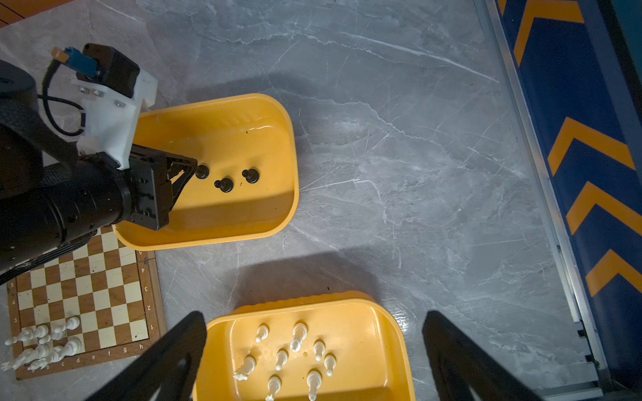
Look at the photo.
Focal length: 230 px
1. Guess how far the spot at pixel (493, 355) is from the lens. (in centimeters) Just the number.
28.7
2. Guess how far the spot at pixel (219, 26) is from the lens. (in centimeters) Just the number.
36.0
3. Guess how far the spot at pixel (408, 45) is from the lens. (in centimeters) Just the number.
32.6
4. Guess how far the spot at pixel (434, 317) is from the lens. (in centimeters) Just the number.
8.8
5. Guess how far the spot at pixel (543, 169) is from the lens. (in centimeters) Just the number.
31.6
